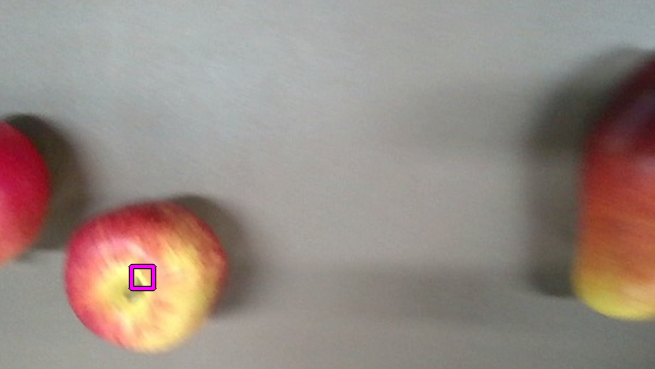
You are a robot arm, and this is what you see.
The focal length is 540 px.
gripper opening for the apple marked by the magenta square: 0.074 m
